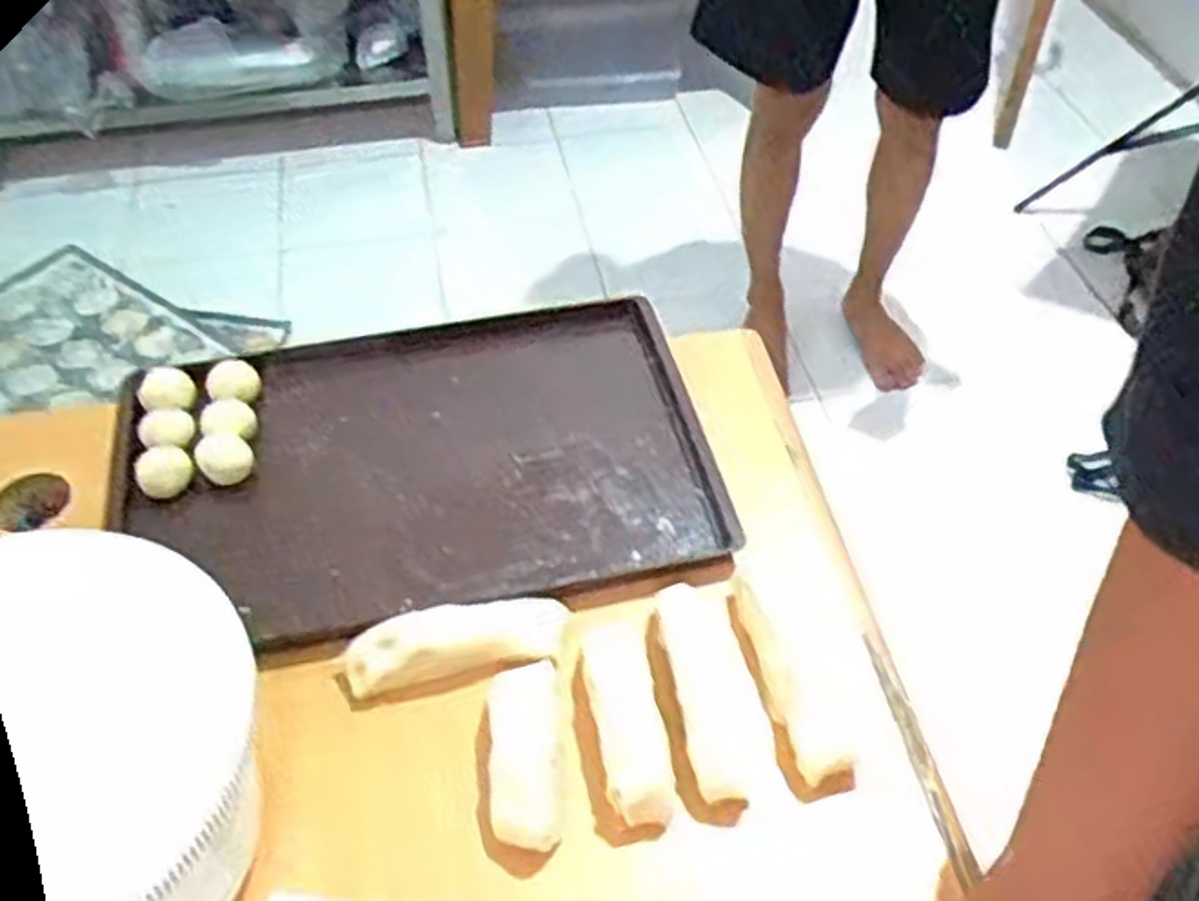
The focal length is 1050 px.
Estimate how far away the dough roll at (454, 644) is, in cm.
58.4
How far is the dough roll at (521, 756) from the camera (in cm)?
54.5
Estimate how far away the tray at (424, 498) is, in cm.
67.5
